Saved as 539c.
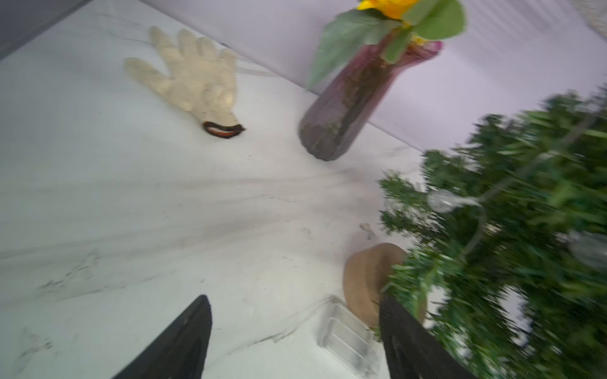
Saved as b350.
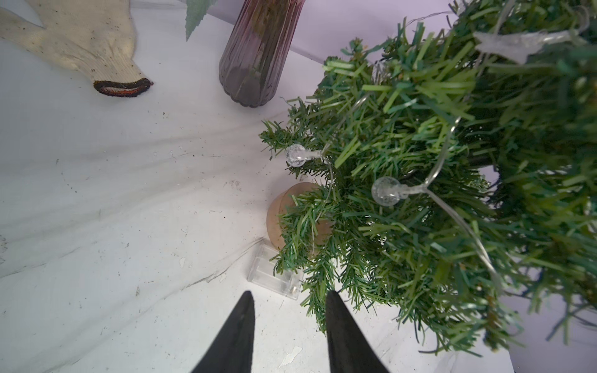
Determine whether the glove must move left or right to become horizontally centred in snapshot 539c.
right
